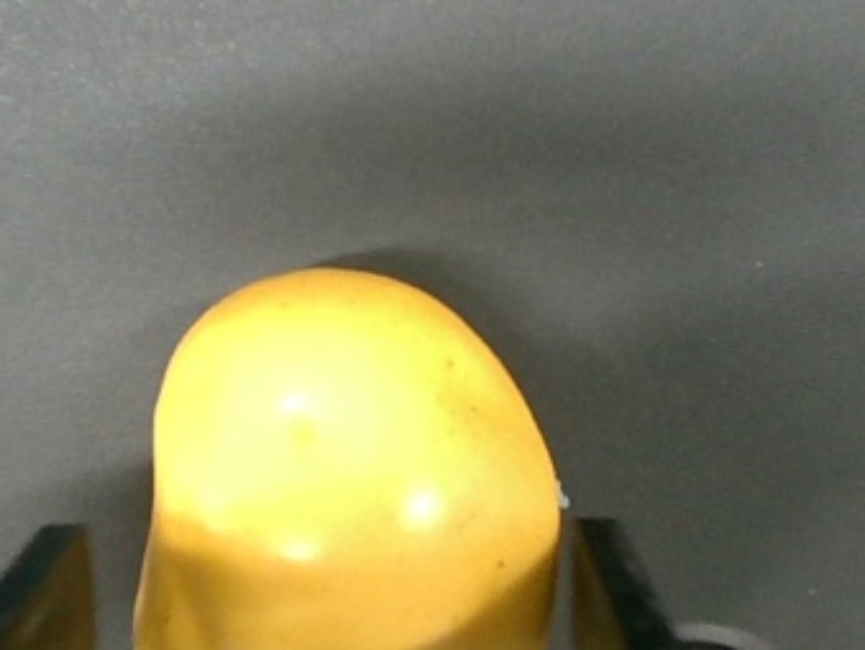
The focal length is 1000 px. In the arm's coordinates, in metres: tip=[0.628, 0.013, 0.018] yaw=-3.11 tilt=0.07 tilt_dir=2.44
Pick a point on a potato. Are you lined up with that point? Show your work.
Potato: pixel (346, 543)
Spot straight below the gripper: (334, 600)
Gap right in the picture ≈ 0.003 m
Gap up in the picture ≈ 0.026 m
Picture right, in the arm's axes = (cos(yaw), sin(yaw)) = (cos(-3.11), sin(-3.11)) = (-1.000, -0.032)
Picture up, in the arm's axes = (-sin(yaw), cos(yaw)) = (0.032, -1.000)
Move = gap right × picture right + gap up × picture up = 0.003 × (-1.000, -0.032) + 0.026 × (0.032, -1.000) = (-0.002, -0.026) m
New position = tip + move = (0.628, 0.013) + (-0.002, -0.026) = (0.626, -0.013) m
Distance to move = √((-0.002)² + (-0.026)²) = 0.026 m
Lined up (within 0.02 m)? 0.026 ≥ 0.02, so no
